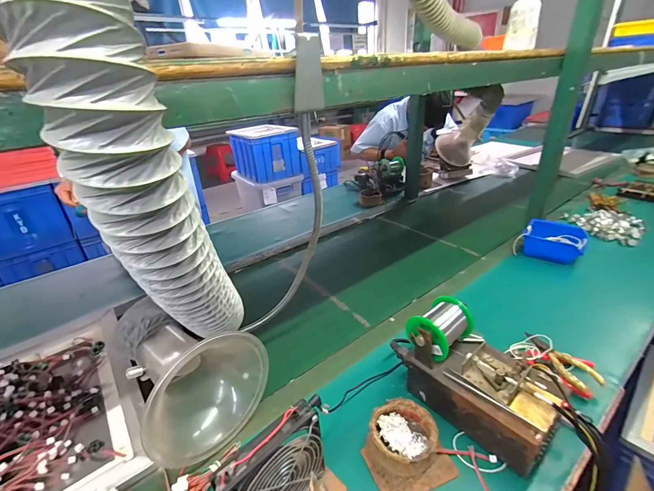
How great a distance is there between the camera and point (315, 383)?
21.43 inches

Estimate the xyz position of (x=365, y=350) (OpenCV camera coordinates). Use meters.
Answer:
(0.070, 0.193, 0.592)

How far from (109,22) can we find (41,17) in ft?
0.11

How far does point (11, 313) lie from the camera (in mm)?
1226

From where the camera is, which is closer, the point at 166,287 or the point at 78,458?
the point at 166,287

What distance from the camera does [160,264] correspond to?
0.978ft

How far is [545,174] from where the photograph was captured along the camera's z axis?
90.8cm

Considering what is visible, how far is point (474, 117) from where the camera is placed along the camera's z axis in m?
1.25

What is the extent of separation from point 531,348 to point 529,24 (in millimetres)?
674

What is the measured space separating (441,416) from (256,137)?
260.9cm

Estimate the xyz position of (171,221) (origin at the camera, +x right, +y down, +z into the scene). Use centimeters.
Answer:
(-13.3, -2.0, 27.8)

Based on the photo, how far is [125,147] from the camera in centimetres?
22.2

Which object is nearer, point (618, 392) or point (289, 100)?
point (289, 100)

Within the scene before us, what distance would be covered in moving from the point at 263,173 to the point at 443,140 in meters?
1.73

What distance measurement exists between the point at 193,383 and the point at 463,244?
41.71 inches

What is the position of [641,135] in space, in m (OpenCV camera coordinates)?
(1.921, -0.673, 1.981)

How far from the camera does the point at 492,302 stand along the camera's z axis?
1.05 m

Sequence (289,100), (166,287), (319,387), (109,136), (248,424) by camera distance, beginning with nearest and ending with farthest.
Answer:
(109,136) < (166,287) < (289,100) < (248,424) < (319,387)

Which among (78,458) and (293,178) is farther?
(293,178)

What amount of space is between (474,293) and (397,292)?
36.3cm

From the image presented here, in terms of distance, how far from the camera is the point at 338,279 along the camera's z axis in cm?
87.3

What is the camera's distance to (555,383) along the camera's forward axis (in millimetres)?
425

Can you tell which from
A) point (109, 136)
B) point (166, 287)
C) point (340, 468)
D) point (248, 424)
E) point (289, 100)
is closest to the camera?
point (109, 136)
